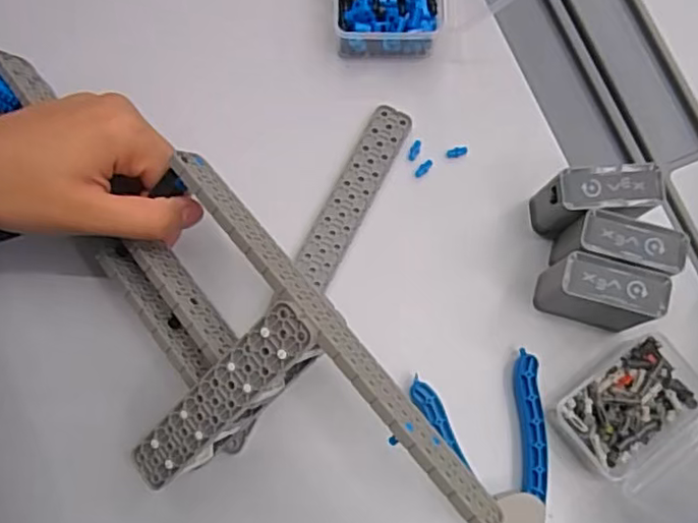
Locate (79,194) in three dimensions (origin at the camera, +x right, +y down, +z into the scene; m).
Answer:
(-0.124, -0.030, 0.294)

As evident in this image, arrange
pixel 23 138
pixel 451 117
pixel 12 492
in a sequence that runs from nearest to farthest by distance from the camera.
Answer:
pixel 23 138 → pixel 12 492 → pixel 451 117

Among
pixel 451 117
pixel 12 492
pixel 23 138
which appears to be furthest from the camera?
pixel 451 117

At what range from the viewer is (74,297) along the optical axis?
36.9cm

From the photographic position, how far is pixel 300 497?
34.8cm

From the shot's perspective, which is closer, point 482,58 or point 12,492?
point 12,492

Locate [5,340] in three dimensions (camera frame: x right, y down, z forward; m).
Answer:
(-0.198, 0.046, 0.363)

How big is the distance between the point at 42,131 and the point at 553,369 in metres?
0.296

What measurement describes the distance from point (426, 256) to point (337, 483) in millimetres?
142

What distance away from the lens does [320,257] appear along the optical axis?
377 millimetres

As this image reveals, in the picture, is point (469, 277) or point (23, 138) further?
point (469, 277)

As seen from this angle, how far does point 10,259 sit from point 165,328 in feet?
0.398

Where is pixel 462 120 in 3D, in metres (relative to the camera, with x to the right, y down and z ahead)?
(0.071, -0.087, 0.401)

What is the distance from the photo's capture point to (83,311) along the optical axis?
0.366 meters

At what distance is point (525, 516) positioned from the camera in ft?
1.093

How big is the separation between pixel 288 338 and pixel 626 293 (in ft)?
0.584

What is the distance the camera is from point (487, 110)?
15.90 inches

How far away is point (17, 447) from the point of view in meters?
0.347

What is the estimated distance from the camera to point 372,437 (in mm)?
354

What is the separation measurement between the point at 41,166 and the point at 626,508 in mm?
350

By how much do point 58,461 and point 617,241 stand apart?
1.071ft

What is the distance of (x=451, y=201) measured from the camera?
0.391m
